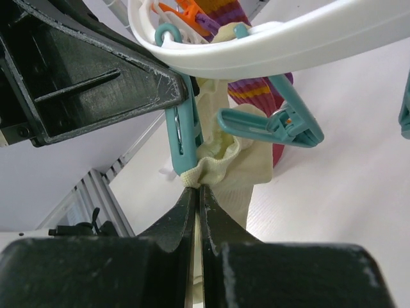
(1) Camera distance of the spot at 328,173 (millimetres)? A rough figure will do. Spell it out.
Solution: Three hundred eighty-seven millimetres
(2) Camera distance of the cream sock at 237,173 (millimetres)? A rough figure will do. Spell it out.
Solution: One hundred fifty-three millimetres
(3) Camera distance of the spot at 22,153 (millimetres)? A rough figure will do. Spell it out.
Solution: Six hundred seventeen millimetres
